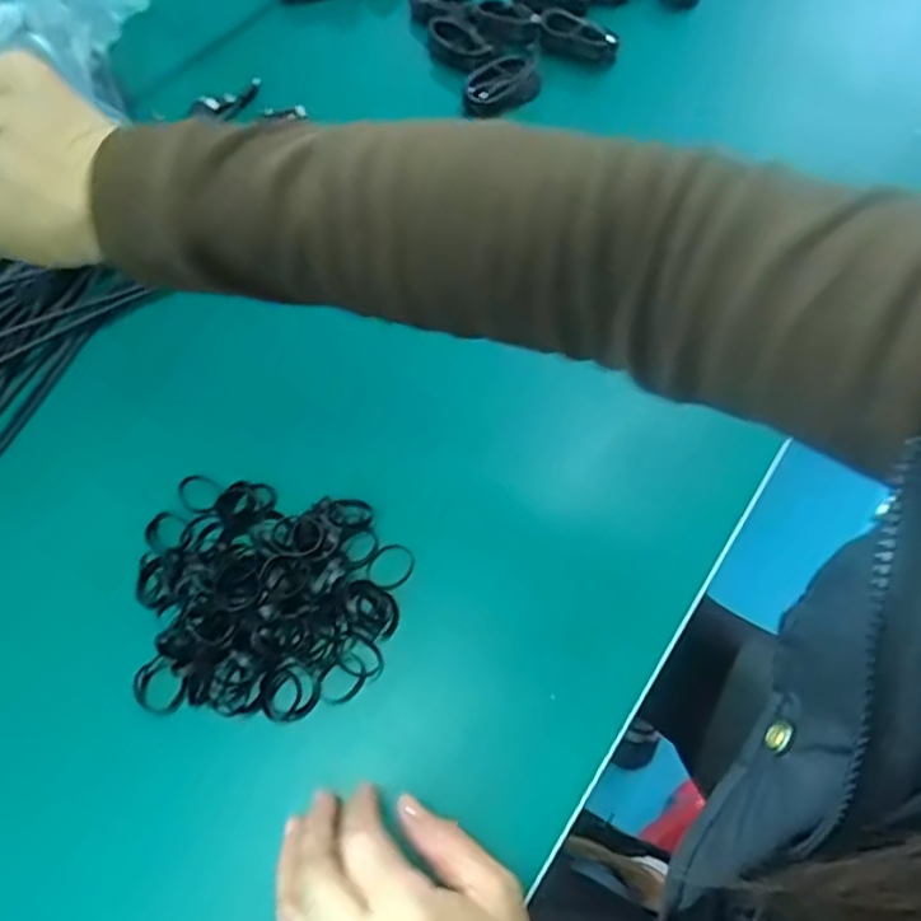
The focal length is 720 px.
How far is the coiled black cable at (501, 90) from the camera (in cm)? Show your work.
Endpoints: (462, 102), (537, 69)
Physical size ≈ 7.0 cm
Apparent size = sqrt((537 - 462)^2 + (102 - 69)^2) = 82 px
Distance = focal length * physical size / apparent size = 720 * 7.0 / 82 = 61.5 cm
